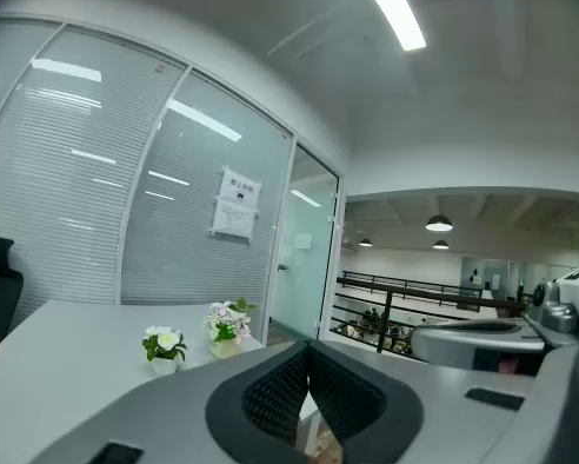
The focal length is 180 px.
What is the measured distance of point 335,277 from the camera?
6.964 ft

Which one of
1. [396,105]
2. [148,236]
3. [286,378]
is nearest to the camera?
[286,378]

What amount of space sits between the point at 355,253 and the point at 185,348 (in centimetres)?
435.2

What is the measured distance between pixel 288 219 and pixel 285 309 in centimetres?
139.8

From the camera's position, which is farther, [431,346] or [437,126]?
[437,126]

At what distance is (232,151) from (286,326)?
2.35 meters

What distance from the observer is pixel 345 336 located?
209.3 cm

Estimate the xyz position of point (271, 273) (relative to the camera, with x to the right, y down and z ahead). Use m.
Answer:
(-0.165, 0.366, 1.532)

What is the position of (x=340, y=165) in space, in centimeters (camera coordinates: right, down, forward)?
(69.0, -93.3, 235.2)

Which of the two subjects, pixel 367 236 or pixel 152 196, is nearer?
pixel 152 196

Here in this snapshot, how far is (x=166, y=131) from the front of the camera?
971mm

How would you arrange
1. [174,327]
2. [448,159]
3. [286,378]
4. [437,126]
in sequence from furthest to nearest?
[437,126] → [448,159] → [174,327] → [286,378]

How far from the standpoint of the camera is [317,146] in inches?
79.11

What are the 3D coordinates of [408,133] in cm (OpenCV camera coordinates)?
(152.5, -135.0, 192.8)

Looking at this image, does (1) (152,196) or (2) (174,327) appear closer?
(2) (174,327)

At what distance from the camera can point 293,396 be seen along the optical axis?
71mm

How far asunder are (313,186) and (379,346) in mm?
2360

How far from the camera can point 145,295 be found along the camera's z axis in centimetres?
86.1

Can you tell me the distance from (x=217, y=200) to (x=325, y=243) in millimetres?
1488

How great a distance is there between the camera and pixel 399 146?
199.9 centimetres

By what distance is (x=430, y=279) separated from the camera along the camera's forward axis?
3.34 metres

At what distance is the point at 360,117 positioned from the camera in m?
2.59

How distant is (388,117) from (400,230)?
2725 millimetres
